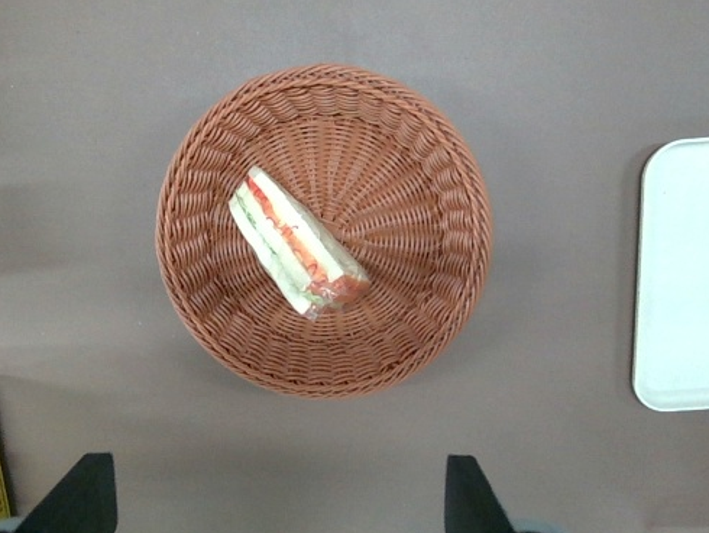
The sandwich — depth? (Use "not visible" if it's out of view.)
17.5 in
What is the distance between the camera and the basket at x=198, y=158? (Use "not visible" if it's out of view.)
19.0 in
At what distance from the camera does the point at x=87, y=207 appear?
21.2 in
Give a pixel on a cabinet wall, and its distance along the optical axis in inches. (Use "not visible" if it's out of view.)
not visible
